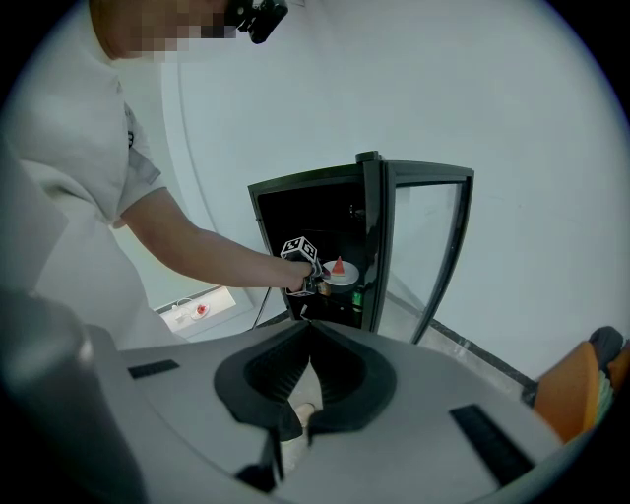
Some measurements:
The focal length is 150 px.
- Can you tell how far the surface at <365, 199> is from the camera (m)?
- 0.219 m
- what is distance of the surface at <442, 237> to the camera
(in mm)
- 374 mm
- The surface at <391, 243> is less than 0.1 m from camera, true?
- no
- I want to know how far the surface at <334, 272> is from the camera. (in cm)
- 56.0 cm
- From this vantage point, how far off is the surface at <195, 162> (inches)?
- 22.0 in
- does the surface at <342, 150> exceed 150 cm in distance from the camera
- no
